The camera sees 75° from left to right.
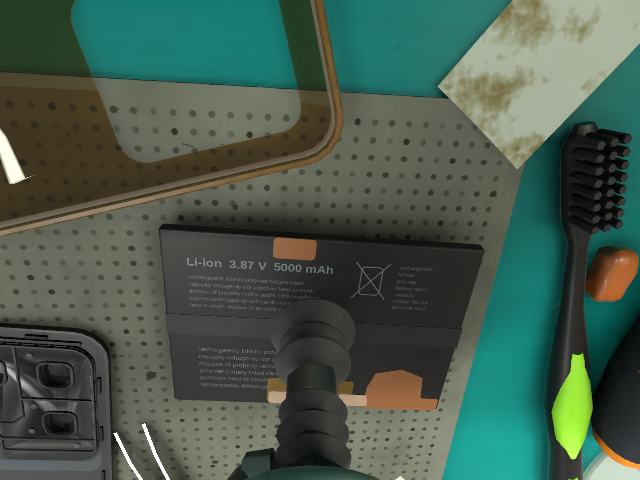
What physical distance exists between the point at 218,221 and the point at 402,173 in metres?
0.052

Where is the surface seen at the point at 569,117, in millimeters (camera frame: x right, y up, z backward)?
(69, 34, -115)

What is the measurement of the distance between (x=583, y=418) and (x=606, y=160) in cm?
9.4

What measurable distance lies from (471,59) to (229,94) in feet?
0.201

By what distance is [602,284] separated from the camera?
0.131 meters

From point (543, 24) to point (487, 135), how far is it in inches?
1.13

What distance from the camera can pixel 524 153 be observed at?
11.6 centimetres

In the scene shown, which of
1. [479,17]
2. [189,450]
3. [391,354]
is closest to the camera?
[479,17]

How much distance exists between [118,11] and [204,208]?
0.160 ft

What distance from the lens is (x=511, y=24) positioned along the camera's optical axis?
0.102 m

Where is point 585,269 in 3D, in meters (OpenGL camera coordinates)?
(0.083, -0.009, -0.130)

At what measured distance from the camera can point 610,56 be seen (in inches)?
4.26

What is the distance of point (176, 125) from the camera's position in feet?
0.337

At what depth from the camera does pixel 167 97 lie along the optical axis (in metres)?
0.100

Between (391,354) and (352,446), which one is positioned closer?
(391,354)

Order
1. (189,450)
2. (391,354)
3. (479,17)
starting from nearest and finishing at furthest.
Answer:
(479,17), (391,354), (189,450)

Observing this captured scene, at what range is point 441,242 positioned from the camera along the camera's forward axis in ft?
0.369

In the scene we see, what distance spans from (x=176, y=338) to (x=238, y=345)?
0.059 feet

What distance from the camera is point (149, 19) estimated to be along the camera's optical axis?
95 mm

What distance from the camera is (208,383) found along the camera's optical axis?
13.0cm

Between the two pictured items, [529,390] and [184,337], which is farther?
[529,390]

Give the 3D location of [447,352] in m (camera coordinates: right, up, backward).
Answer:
(0.039, -0.034, -0.127)

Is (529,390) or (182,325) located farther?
(529,390)
